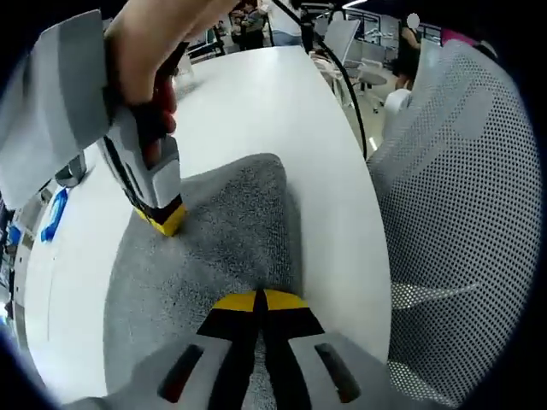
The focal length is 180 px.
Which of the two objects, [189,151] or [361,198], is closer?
[361,198]

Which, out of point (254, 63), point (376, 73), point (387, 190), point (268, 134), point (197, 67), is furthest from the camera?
point (376, 73)

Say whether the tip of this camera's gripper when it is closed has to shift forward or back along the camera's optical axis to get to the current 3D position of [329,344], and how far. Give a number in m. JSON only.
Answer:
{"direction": "back", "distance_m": 0.073}

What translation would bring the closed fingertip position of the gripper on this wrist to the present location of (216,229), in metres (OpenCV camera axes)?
(-0.036, -0.034, 0.011)

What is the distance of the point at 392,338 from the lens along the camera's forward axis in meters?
0.087

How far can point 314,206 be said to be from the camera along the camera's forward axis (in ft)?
0.527

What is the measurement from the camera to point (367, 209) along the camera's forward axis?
0.150 m

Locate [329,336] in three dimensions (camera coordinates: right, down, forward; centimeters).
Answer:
(2.5, 5.2, 5.7)

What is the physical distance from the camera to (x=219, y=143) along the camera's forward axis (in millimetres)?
238

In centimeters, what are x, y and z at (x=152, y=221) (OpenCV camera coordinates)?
(-8.9, 1.1, 12.1)

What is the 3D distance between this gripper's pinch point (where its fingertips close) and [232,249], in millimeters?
30

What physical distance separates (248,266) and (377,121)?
193.3 centimetres

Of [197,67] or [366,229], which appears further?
[197,67]

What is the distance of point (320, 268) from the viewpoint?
12.9 centimetres

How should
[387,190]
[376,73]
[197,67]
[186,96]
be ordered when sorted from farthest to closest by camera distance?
1. [376,73]
2. [197,67]
3. [186,96]
4. [387,190]

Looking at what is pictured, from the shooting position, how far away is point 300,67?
45.8 centimetres

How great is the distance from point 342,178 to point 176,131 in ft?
0.992

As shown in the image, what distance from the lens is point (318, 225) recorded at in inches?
5.89

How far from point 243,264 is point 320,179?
0.112 metres

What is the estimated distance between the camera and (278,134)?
0.230m

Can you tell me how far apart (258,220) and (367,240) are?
3.64 inches

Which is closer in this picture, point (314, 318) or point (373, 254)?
point (314, 318)

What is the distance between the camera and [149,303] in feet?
0.368

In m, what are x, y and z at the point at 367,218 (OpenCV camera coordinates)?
(0.090, 0.009, 0.145)

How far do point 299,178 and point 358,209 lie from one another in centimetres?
6.7

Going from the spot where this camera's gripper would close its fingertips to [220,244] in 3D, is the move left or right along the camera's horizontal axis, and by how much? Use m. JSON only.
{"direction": "left", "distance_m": 0.032}

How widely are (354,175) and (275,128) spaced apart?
0.130m
